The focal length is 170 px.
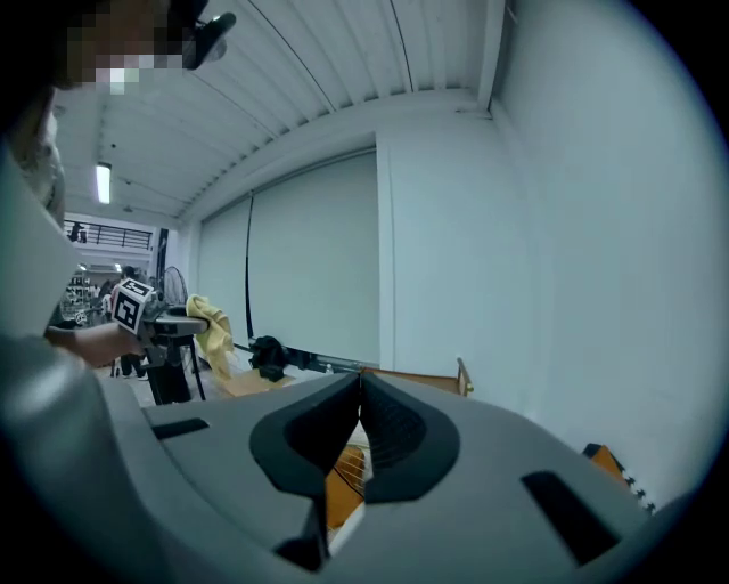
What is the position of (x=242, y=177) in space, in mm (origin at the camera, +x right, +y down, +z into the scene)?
(-1649, -1484, 1782)

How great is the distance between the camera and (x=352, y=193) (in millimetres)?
1486

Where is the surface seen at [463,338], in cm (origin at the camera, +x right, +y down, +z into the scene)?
(64.5, 33.0, 102.8)

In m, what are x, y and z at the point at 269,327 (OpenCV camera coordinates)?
(-1.143, 0.473, 1.877)

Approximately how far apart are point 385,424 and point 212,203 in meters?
3.522

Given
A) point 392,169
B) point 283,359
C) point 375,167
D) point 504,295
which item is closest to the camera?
point 504,295

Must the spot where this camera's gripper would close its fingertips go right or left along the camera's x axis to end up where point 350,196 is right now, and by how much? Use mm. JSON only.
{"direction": "left", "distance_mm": 134}

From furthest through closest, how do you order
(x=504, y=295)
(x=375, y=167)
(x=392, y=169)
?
1. (x=375, y=167)
2. (x=392, y=169)
3. (x=504, y=295)

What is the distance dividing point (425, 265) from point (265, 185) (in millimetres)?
2213

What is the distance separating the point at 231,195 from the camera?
199.3 centimetres

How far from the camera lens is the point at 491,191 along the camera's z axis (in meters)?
0.945

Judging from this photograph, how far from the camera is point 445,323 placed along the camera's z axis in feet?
3.508

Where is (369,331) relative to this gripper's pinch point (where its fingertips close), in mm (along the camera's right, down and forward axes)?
(43, 309, 1318)

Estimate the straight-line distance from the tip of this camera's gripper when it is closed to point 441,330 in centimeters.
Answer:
112.3

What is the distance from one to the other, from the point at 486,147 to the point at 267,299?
258.4 cm

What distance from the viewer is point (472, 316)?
1.010m

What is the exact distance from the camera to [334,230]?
5.065ft

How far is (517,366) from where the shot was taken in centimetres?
87.6

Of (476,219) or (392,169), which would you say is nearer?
(476,219)

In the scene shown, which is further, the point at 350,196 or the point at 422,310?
the point at 350,196

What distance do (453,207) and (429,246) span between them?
33.2cm

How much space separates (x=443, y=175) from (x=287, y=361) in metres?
2.330

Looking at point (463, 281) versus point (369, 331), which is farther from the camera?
point (369, 331)

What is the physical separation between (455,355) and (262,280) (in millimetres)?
2108

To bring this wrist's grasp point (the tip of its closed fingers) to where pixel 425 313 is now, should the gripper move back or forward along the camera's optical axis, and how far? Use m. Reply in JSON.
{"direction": "forward", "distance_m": 1.010}

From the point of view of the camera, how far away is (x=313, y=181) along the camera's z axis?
1639mm

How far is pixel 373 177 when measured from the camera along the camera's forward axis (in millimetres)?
1423
